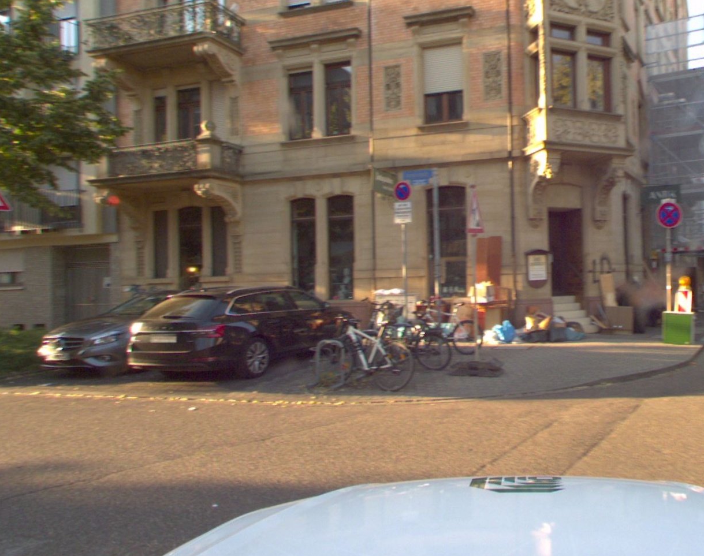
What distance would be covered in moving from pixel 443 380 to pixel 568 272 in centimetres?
787

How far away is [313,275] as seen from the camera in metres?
20.3

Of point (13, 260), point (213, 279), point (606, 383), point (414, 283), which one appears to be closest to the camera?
point (606, 383)

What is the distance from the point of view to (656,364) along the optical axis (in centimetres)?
830

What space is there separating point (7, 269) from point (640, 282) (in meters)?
21.2

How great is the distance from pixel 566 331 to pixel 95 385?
9003 millimetres

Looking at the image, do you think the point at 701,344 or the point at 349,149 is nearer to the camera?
the point at 701,344

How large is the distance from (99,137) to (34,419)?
7.23m

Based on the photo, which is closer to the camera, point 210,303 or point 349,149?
point 210,303

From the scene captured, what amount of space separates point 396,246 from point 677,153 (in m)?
10.6

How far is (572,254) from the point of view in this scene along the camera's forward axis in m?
14.5

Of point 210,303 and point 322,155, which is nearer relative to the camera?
point 210,303

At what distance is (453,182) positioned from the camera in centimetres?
1430

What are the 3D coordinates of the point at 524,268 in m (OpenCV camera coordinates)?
(4.33, -0.22, 13.42)

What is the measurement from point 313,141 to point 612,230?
8.67 meters

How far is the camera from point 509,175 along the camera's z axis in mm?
13569

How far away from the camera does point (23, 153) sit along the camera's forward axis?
42.7ft

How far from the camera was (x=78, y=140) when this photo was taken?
46.1ft

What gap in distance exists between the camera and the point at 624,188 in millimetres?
15049

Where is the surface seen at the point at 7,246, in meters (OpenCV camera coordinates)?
(-10.82, -1.10, 22.56)

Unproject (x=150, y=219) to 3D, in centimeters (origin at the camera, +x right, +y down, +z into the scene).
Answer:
(-579, -180, 1964)

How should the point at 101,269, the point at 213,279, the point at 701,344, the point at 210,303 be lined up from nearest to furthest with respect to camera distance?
1. the point at 210,303
2. the point at 701,344
3. the point at 213,279
4. the point at 101,269

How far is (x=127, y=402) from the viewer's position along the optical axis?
898cm
